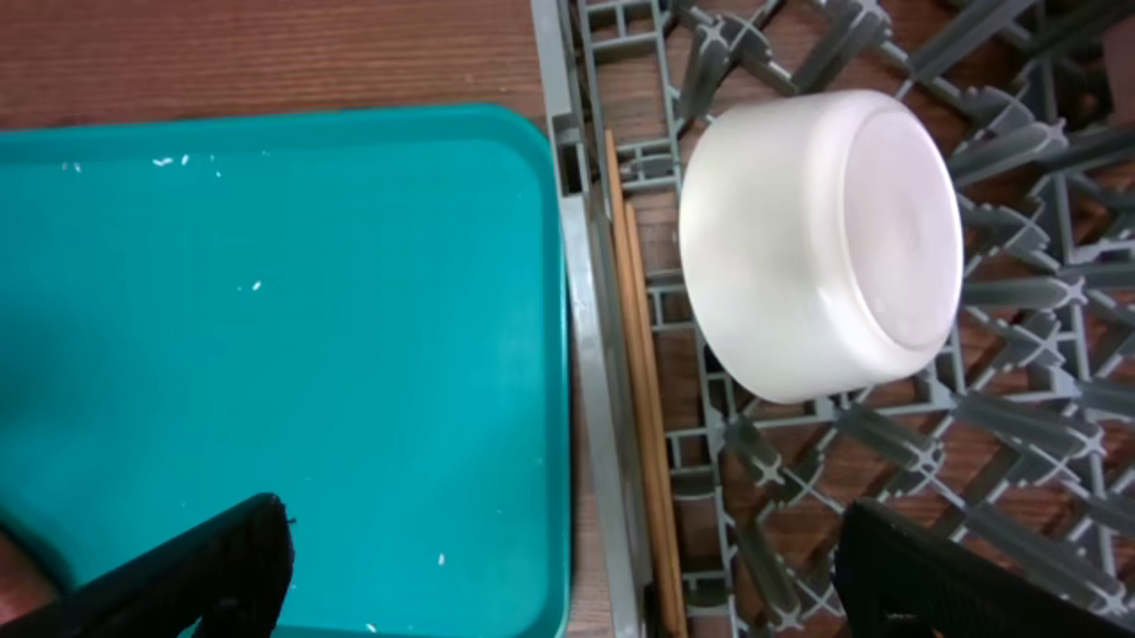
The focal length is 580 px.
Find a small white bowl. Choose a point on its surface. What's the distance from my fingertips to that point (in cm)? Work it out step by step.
Where the fingertips would meet: pixel (561, 527), depth ≈ 9.5 cm
Small white bowl: pixel (821, 227), depth ≈ 17.0 cm
Ahead = object depth − fingertip depth = 17.0 − 9.5 = 7.5 cm
Right of the fingertips ≈ 7.7 cm
Down from the fingertips ≈ -6.1 cm
Straight-line distance = √(ahead² + right² + down²) = √(7.5² + 7.7² + (-6.1)²) = 12.4 cm
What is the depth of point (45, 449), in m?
0.349
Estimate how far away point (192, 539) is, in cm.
7.5
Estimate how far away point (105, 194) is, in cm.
34.1
